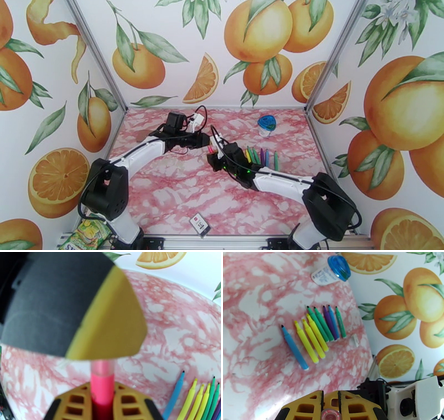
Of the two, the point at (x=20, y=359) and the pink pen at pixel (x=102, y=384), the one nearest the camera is the pink pen at pixel (x=102, y=384).
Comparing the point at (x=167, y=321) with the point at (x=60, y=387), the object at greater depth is the point at (x=167, y=321).
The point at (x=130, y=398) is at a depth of 3 inches.
